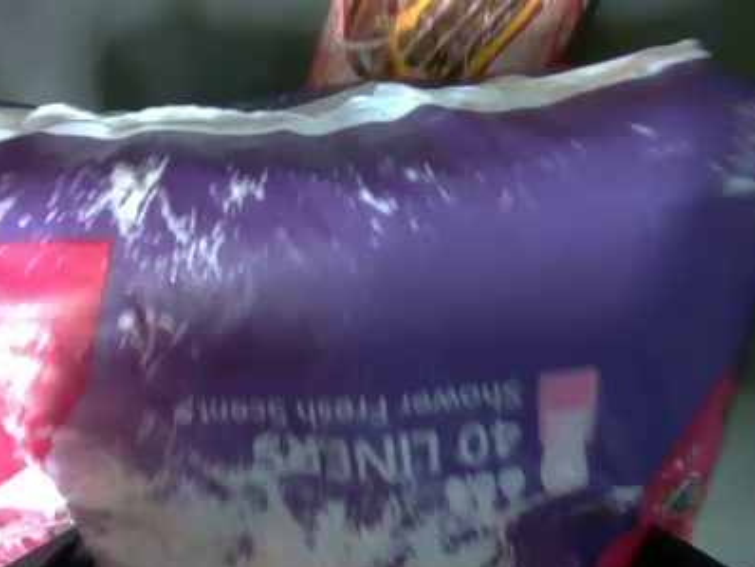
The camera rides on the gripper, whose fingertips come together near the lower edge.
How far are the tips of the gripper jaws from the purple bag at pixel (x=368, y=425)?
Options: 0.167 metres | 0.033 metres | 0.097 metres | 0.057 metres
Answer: 0.033 metres
